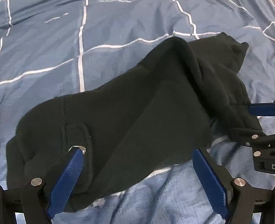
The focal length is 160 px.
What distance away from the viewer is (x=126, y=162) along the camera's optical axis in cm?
17.9

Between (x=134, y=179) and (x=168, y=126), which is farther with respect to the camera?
(x=168, y=126)

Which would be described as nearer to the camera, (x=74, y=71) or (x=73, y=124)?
(x=73, y=124)

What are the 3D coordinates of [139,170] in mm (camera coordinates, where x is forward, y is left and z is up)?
(173, -2, -66)

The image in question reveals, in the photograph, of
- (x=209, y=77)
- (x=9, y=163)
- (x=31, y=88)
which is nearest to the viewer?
(x=9, y=163)

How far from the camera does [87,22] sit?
385 millimetres

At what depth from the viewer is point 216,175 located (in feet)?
0.254

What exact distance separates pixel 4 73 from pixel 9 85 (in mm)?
59

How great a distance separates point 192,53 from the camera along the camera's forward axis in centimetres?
24.3

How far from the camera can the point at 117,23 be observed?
37.4cm

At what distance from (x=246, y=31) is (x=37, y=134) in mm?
602

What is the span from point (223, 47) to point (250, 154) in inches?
10.27

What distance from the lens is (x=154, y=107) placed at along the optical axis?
21.8cm

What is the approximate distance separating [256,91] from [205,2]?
0.457 metres

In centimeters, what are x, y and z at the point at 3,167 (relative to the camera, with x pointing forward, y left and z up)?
(19.6, 22.7, -9.8)

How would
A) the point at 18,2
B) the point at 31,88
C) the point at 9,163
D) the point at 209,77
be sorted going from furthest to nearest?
the point at 18,2
the point at 31,88
the point at 209,77
the point at 9,163

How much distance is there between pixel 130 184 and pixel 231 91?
0.209 metres

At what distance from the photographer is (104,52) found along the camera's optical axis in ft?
1.076

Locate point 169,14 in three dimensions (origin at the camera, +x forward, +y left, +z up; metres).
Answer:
(0.411, -0.094, 0.286)

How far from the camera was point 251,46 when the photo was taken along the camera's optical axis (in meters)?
0.353

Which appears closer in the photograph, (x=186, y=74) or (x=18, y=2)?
(x=186, y=74)

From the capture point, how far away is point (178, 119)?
0.688 feet

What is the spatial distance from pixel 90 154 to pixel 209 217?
170mm
